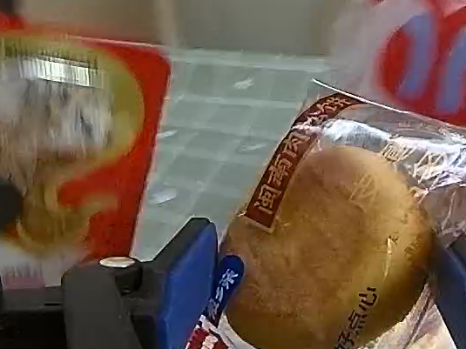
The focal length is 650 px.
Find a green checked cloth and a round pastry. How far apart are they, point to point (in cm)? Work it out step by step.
Green checked cloth: pixel (230, 104), depth ≈ 68.5 cm
Round pastry: pixel (341, 261), depth ≈ 12.0 cm
Offset across the image ≈ 9.7 cm
Depth offset = 68.5 - 12.0 = 56.5 cm
Total distance = √(offset across the image² + depth offset²) = √(9.7² + 56.5²) = 57.3 cm
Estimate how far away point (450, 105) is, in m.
0.408
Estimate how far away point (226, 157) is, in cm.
60.4
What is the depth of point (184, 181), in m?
0.573
